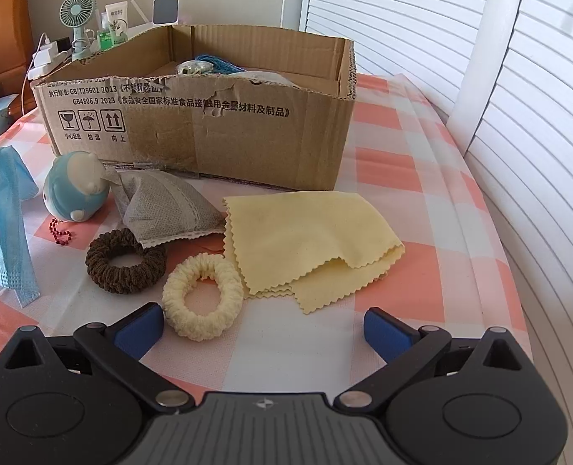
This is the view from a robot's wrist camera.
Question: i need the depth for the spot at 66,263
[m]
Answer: About 0.158 meters.

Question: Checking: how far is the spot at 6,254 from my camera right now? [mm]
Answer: About 125 millimeters.

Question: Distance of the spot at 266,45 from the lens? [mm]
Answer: About 355 millimeters.

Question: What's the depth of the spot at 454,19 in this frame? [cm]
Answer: About 32.7 centimeters.

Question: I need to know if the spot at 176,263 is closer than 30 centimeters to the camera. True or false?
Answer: True.

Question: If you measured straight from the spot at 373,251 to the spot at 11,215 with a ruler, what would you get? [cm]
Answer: About 21.1 centimeters.

